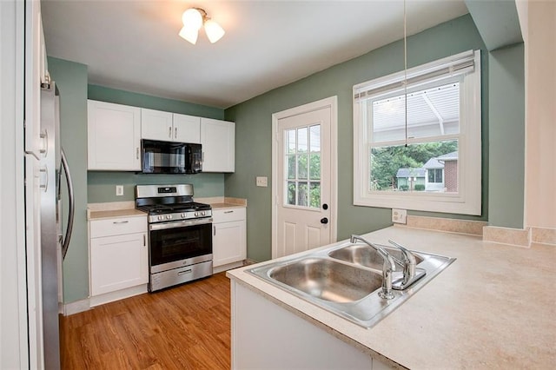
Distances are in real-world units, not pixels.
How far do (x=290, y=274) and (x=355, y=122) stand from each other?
1606mm

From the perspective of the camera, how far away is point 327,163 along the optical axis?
266cm

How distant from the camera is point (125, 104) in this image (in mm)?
3295

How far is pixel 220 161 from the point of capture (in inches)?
149

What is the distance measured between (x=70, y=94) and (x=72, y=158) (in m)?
0.59

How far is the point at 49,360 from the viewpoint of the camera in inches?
49.1

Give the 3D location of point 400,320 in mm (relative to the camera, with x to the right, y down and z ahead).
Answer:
(359, 397, 779)

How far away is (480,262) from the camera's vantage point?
1.27 metres

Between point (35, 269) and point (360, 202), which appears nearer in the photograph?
point (35, 269)

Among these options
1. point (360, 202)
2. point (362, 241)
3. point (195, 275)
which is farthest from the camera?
point (195, 275)

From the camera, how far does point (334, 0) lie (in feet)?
5.39

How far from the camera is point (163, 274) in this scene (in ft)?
9.60

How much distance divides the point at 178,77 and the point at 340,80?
1716 mm

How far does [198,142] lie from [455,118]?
2863 mm

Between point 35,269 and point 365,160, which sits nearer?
point 35,269

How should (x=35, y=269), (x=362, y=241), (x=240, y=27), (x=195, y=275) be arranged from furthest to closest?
(x=195, y=275), (x=240, y=27), (x=362, y=241), (x=35, y=269)

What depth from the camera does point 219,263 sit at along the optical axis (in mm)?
3432

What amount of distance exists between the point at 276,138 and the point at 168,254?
5.97 feet

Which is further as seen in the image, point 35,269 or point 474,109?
point 474,109

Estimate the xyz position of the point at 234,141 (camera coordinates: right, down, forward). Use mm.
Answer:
(-647, -647, 3932)

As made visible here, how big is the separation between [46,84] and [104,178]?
2.14m

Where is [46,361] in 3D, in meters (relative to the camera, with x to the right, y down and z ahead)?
(-1.05, 0.80, 1.21)

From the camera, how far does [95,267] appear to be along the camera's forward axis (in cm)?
255
